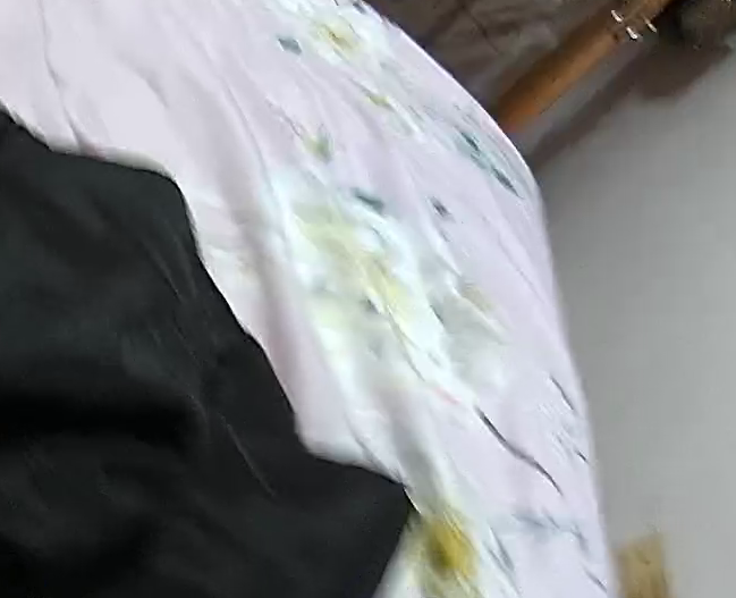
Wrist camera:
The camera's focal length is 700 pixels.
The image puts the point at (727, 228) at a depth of 154 cm.
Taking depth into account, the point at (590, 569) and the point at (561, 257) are 182 cm apart.
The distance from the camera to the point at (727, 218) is 156 cm.
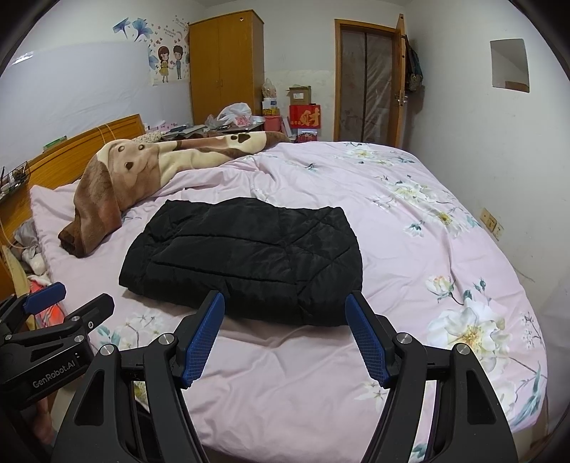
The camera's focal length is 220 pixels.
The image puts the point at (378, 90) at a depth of 237 cm.
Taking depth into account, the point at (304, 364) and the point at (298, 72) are 305 cm apart.
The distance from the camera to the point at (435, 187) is 71 cm.
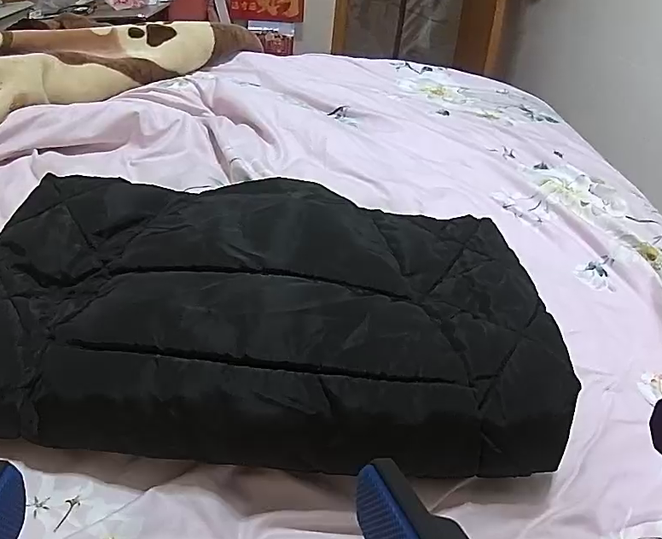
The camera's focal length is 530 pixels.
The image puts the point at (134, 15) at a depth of 179 cm.
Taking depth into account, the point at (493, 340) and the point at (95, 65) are 92 cm apart.
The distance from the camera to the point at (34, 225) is 42 cm.
